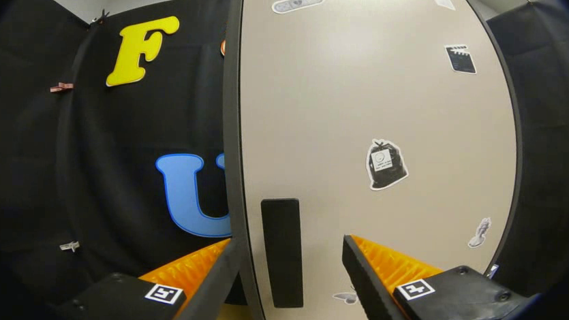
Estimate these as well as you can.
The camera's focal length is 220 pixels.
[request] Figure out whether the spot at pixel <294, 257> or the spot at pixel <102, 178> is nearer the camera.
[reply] The spot at pixel <294, 257>.
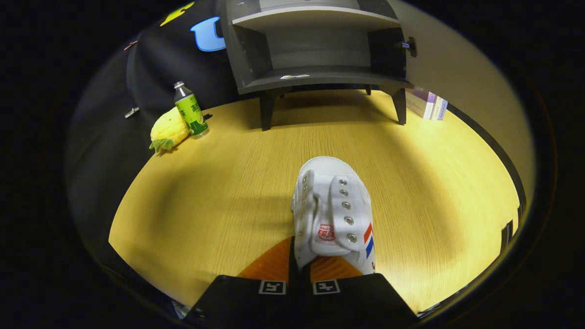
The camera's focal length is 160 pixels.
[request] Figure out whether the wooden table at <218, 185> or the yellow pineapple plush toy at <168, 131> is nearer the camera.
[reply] The wooden table.
